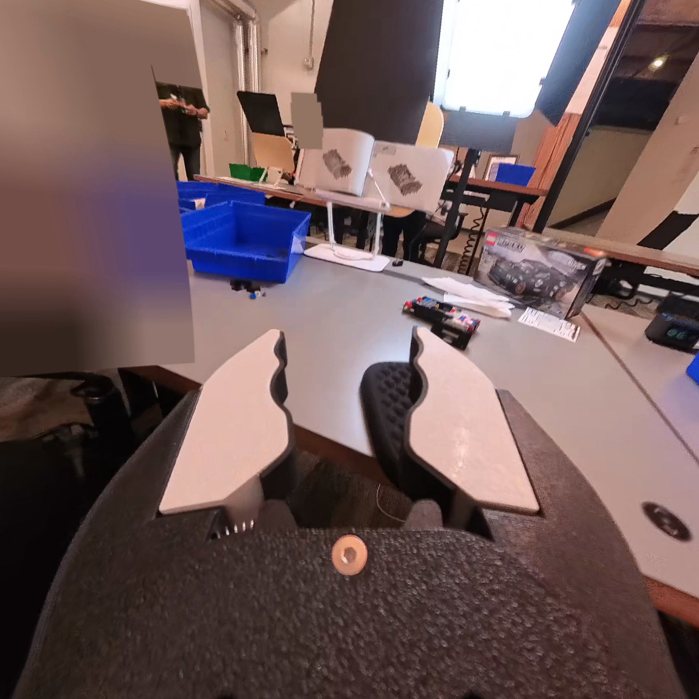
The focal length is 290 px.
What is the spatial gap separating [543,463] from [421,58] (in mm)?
869

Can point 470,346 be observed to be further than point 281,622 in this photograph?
Yes

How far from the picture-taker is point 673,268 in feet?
4.91

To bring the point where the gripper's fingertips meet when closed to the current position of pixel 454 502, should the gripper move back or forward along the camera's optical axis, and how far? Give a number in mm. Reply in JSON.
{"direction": "back", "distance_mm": 80}

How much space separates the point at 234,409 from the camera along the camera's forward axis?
0.08 meters

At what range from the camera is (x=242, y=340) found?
0.41 meters

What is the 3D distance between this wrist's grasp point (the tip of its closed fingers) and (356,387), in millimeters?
217

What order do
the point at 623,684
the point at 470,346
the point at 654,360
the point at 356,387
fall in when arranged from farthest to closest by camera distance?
the point at 654,360, the point at 470,346, the point at 356,387, the point at 623,684

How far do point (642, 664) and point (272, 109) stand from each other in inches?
101.66

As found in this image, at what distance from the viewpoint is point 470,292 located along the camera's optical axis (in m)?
0.67

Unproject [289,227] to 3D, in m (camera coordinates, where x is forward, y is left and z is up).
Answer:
(0.801, 0.165, 0.333)

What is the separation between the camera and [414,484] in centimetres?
7.3

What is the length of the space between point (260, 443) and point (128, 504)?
0.03m

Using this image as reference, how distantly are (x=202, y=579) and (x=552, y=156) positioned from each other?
312.5cm

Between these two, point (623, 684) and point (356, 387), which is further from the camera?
point (356, 387)

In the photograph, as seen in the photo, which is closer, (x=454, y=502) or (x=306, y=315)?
(x=454, y=502)

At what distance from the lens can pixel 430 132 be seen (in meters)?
0.65

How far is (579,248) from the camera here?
609 mm

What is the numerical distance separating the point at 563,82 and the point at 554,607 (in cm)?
86.8

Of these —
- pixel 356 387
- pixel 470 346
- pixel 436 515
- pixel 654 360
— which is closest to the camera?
pixel 436 515

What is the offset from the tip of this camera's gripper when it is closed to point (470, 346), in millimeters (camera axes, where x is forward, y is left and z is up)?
(347, -202, -3)

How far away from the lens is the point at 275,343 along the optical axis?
0.11 m

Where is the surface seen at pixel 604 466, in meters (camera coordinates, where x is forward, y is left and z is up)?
(0.302, -0.263, -0.121)

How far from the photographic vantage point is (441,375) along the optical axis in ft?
0.32

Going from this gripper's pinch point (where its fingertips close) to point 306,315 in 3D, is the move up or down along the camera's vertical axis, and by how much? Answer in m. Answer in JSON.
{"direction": "up", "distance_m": 0.049}

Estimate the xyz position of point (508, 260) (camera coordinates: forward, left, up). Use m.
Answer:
(0.731, -0.395, 0.223)

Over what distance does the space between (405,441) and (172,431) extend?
0.06 meters
